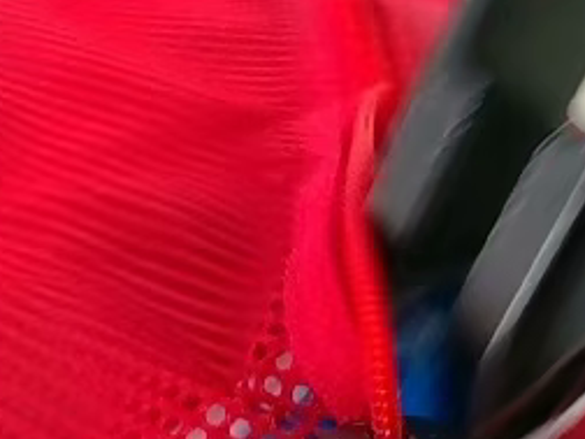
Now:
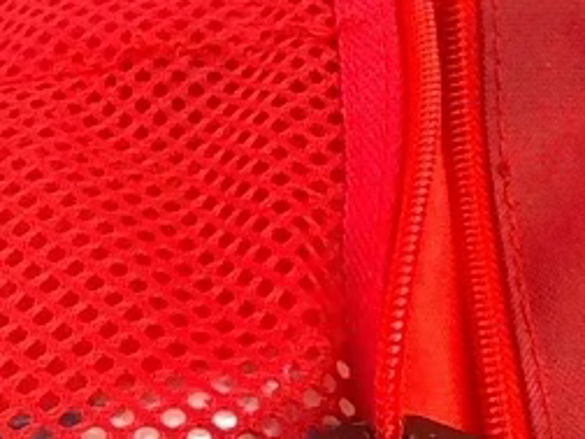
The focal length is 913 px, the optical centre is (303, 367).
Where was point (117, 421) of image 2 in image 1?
moved
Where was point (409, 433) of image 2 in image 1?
on the gripper
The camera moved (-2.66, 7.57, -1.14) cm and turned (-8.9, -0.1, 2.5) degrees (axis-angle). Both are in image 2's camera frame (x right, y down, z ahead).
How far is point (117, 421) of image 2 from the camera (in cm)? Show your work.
In image 1: it moved, so can't triangulate
Depth ≈ 10.1 cm
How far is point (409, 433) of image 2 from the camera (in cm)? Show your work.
In image 1: it moves with the camera, so can't triangulate
Depth ≈ 8.9 cm
